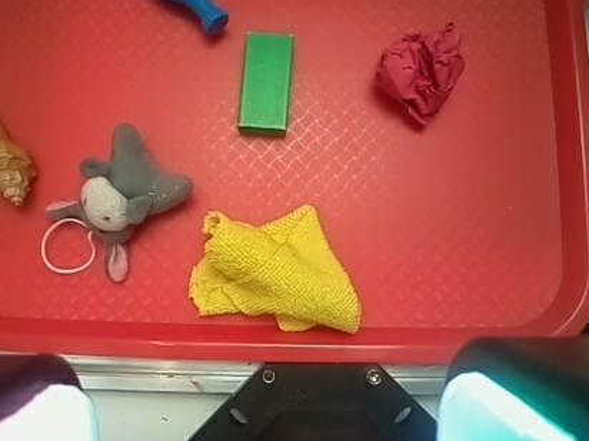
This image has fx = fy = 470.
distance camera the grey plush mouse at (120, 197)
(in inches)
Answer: 10.0 inches.
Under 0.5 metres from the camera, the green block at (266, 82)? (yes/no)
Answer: Yes.
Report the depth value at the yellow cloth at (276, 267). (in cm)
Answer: 25.1 centimetres.
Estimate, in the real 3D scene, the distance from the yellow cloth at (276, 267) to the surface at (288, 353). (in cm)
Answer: 5.9 centimetres.
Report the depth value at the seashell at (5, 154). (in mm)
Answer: 259 millimetres.
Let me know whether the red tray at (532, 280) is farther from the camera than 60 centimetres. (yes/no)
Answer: No.
